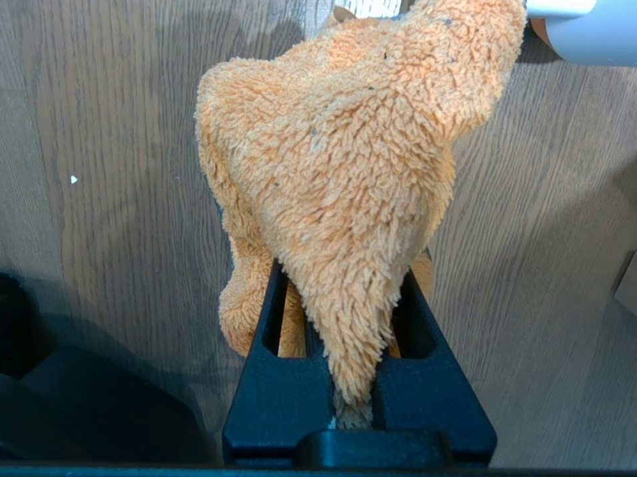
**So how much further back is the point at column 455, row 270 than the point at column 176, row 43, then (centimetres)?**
About 10.9 cm.

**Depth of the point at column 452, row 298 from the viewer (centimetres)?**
About 46.5 cm.

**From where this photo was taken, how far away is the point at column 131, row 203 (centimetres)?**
About 40.9 cm.

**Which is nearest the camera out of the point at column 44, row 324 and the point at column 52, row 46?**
The point at column 52, row 46.

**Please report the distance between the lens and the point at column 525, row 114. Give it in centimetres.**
About 38.0 cm.

